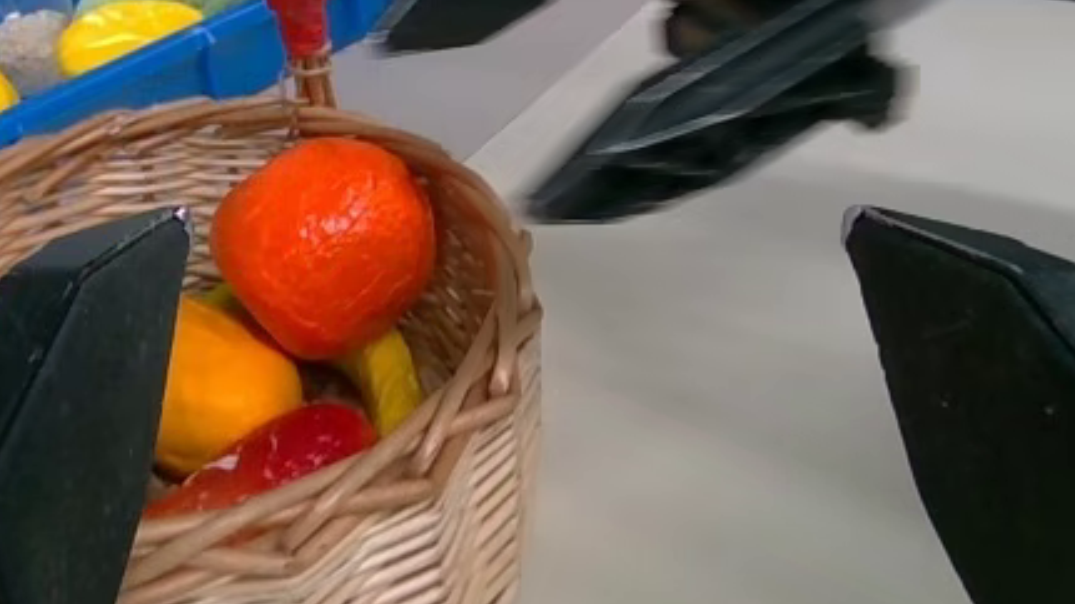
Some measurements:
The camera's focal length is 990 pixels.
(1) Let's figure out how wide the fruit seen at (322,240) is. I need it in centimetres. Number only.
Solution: 6.5
